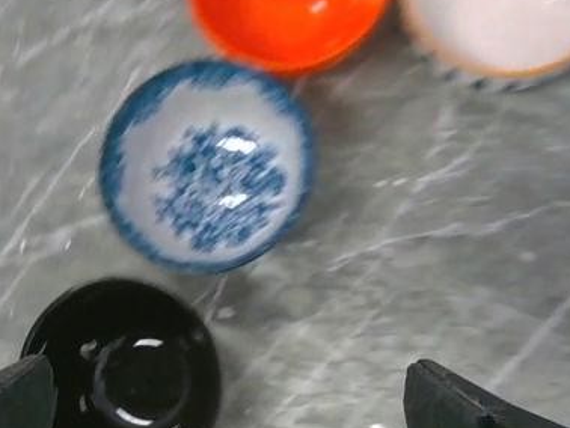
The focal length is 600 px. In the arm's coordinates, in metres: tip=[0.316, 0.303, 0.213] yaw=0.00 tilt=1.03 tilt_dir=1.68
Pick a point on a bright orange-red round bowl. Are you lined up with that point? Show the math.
Bright orange-red round bowl: pixel (285, 8)
Where the gripper would land if lowered vertically: (309, 374)
Error right in the image ≈ -0.011 m
Error up in the image ≈ 0.220 m
Image right, in the arm's axes = (cos(yaw), sin(yaw)) = (cos(0.00), sin(0.00)) = (1.000, 0.000)
Image up, in the arm's axes = (-sin(yaw), cos(yaw)) = (0.000, 1.000)
Move = error right × image right + error up × image up = -0.011 × (1.000, 0.000) + 0.220 × (0.000, 1.000) = (-0.011, 0.220) m
Target = tip + move = (0.316, 0.303) + (-0.011, 0.220) = (0.305, 0.523) m
Distance to move = √((-0.011)² + 0.220²) = 0.220 m
Lined up (within 0.02 m)? 0.220 ≥ 0.02, so no
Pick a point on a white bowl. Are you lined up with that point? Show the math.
White bowl: pixel (502, 15)
Where the gripper would land if lowered vertically: (309, 374)
Error right in the image ≈ 0.113 m
Error up in the image ≈ 0.202 m
Image right, in the arm's axes = (cos(yaw), sin(yaw)) = (cos(0.00), sin(0.00)) = (1.000, 0.000)
Image up, in the arm's axes = (-sin(yaw), cos(yaw)) = (0.000, 1.000)
Move = error right × image right + error up × image up = 0.113 × (1.000, 0.000) + 0.202 × (0.000, 1.000) = (0.113, 0.202) m
Target = tip + move = (0.316, 0.303) + (0.113, 0.202) = (0.429, 0.505) m
Distance to move = √(0.113² + 0.202²) = 0.231 m
Lined up (within 0.02 m)? 0.231 ≥ 0.02, so no
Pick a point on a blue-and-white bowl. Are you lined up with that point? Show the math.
Blue-and-white bowl: pixel (207, 158)
Where the gripper would land if lowered vertically: (309, 374)
Error right in the image ≈ -0.061 m
Error up in the image ≈ 0.131 m
Image right, in the arm's axes = (cos(yaw), sin(yaw)) = (cos(0.00), sin(0.00)) = (1.000, 0.000)
Image up, in the arm's axes = (-sin(yaw), cos(yaw)) = (0.000, 1.000)
Move = error right × image right + error up × image up = -0.061 × (1.000, 0.000) + 0.131 × (0.000, 1.000) = (-0.061, 0.131) m
Target = tip + move = (0.316, 0.303) + (-0.061, 0.131) = (0.255, 0.434) m
Distance to move = √((-0.061)² + 0.131²) = 0.145 m
Lined up (within 0.02 m)? 0.145 ≥ 0.02, so no
